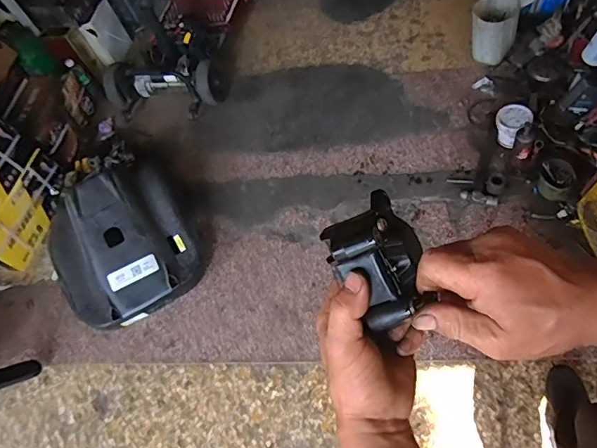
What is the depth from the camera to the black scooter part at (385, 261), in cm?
34.0
